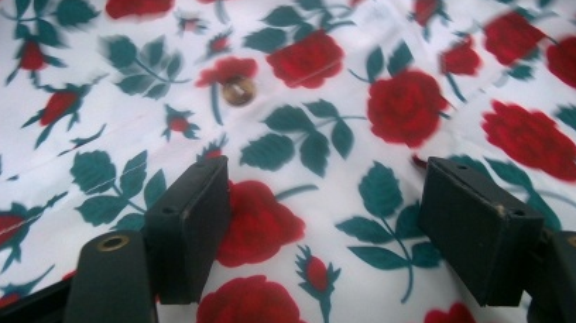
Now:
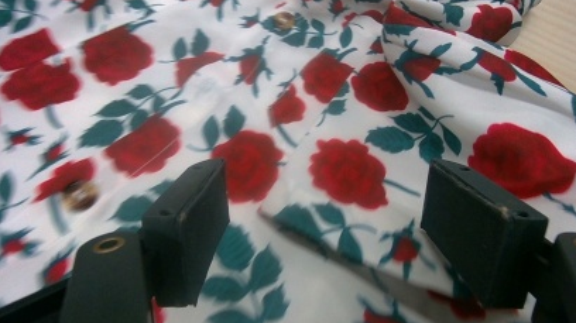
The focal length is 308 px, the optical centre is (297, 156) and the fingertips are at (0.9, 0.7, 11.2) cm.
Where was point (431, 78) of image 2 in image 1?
out of view
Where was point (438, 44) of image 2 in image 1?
out of view
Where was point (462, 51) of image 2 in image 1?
out of view
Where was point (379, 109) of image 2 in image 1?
[573, 85]
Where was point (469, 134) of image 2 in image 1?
out of view
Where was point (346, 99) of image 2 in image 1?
[535, 67]
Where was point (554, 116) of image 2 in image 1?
out of view
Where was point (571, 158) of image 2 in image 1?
out of view
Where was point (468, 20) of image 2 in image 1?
out of view
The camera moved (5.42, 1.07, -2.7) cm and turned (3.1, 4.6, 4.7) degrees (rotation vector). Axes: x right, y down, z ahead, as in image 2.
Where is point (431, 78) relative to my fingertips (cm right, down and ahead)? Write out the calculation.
Match in image 1: out of view, so can't triangulate
Depth by eye ~ 15.4 cm
Right of the camera = (x - centre x) * depth / focal length = (431 - 297) * 15.4 / 308 = 6.7 cm
Down from the camera = (y - centre y) * depth / focal length = (78 - 156) * 15.4 / 308 = -3.9 cm
From the fingertips = (right, down, depth) - fingertips = (6.7, -3.9, 15.4) - (0.9, 0.7, 11.2) = (5.8, -4.6, 4.2) cm
Between the fingers? no
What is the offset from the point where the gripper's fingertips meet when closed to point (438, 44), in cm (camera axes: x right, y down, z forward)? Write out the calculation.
Match in image 1: out of view, so can't triangulate
Depth by eye ~ 15.4 cm
Right of the camera = (x - centre x) * depth / focal length = (438 - 297) * 15.4 / 308 = 7.1 cm
Down from the camera = (y - centre y) * depth / focal length = (44 - 156) * 15.4 / 308 = -5.6 cm
From the fingertips = (right, down, depth) - fingertips = (7.1, -5.6, 15.4) - (0.9, 0.7, 11.2) = (6.2, -6.3, 4.2) cm
Between the fingers? no
